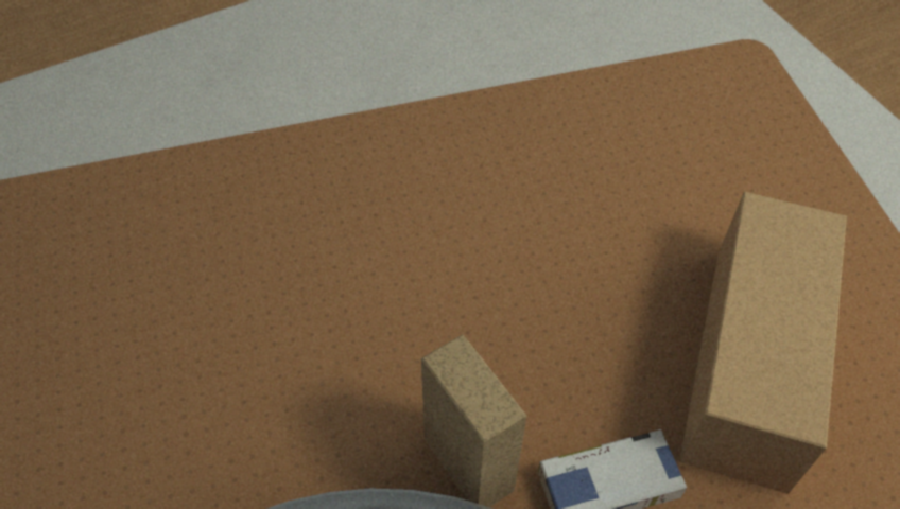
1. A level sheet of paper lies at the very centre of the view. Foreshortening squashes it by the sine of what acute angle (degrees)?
54
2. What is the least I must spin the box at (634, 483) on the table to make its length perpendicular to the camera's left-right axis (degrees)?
74
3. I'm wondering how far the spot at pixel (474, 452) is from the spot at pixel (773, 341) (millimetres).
143
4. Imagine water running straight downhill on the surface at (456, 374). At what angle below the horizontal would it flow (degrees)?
0
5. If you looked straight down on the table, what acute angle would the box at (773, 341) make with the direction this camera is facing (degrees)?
17
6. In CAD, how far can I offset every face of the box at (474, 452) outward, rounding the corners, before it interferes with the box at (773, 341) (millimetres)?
78
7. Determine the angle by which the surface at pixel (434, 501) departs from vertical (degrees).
12
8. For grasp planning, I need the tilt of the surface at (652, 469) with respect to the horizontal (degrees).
0
